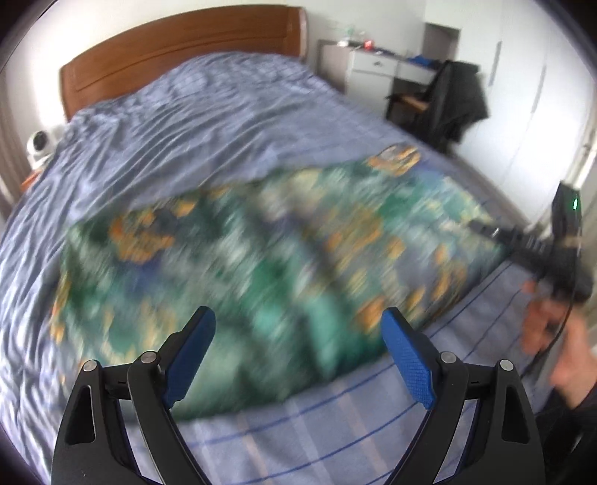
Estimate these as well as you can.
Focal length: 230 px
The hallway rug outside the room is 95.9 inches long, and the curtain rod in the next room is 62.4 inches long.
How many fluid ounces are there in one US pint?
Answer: 16 fluid ounces
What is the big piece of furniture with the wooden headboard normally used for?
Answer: It is normally used for sleeping or resting on.
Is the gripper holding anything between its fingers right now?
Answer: No, there is nothing gripped between its two fingers.
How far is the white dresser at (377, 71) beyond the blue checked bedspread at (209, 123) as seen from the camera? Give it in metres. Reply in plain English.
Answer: Approximately 0.58 metres.
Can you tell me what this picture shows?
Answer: It shows a bedroom with a bed covered in bluish and green patterned fabric, a black gripper with blue pads in front, and a person's hand holding a dark device on the right.
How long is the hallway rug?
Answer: The hallway rug is 95.9 inches long.
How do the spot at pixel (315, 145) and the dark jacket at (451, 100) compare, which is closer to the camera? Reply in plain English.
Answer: It looks like the spot at pixel (315, 145) is nearer.
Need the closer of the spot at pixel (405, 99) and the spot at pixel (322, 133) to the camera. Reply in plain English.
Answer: The spot at pixel (322, 133) is in front.
